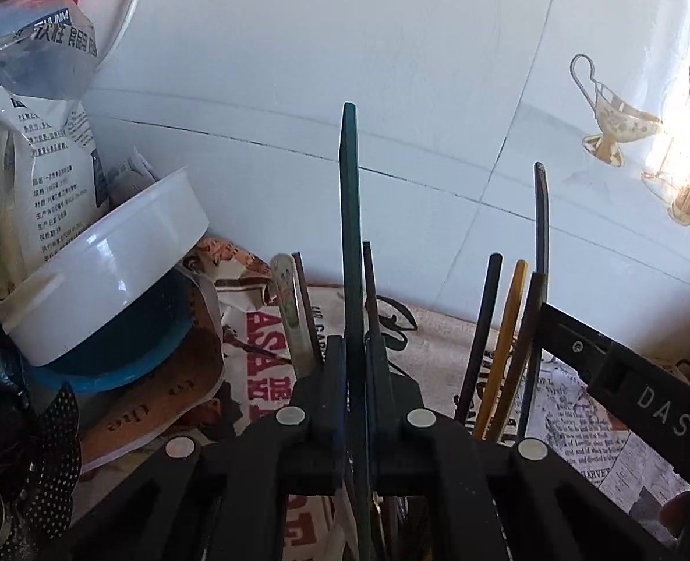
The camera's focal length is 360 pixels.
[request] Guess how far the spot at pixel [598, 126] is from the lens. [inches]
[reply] About 9.1in.
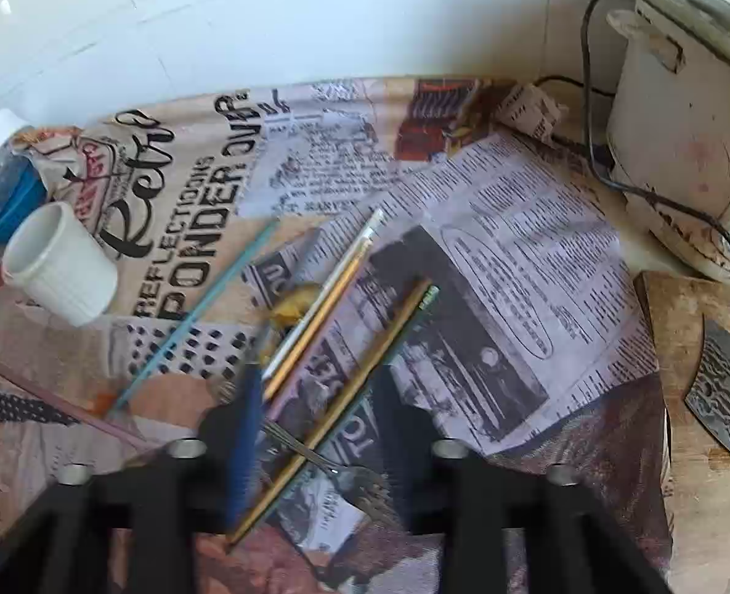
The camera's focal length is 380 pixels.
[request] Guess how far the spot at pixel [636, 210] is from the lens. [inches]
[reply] About 11.3in.
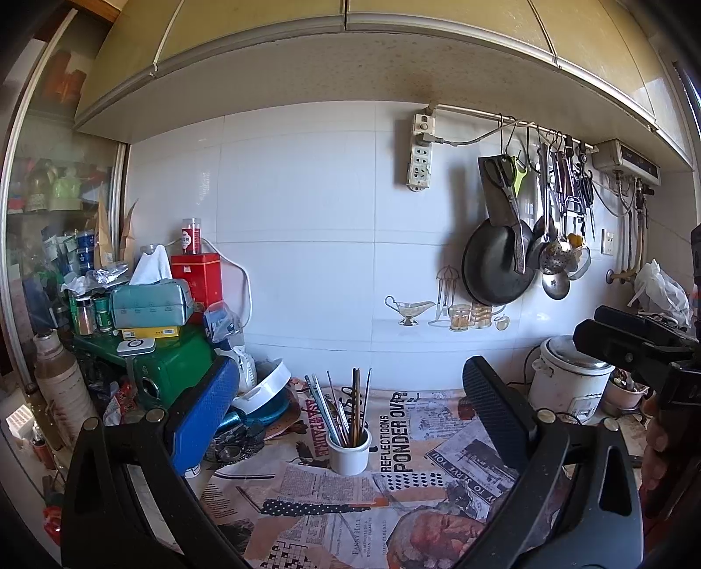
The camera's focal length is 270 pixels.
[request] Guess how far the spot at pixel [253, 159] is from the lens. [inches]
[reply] About 25.4in.
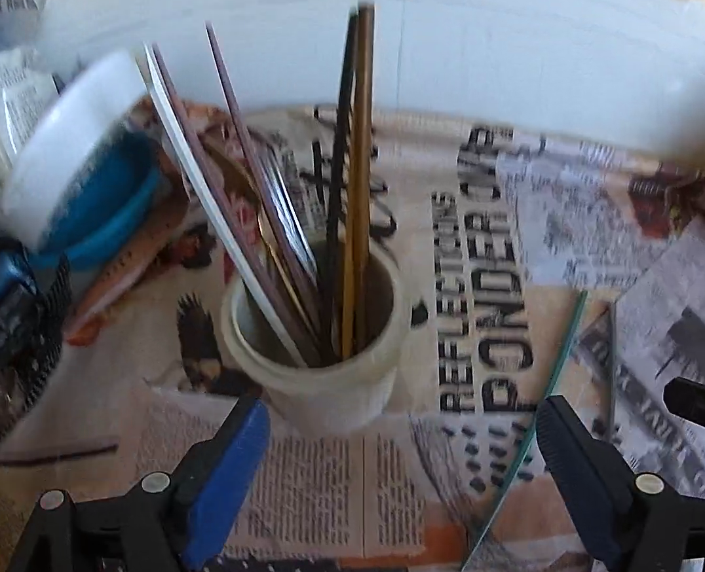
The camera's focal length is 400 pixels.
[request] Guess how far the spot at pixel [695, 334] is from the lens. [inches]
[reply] About 10.3in.
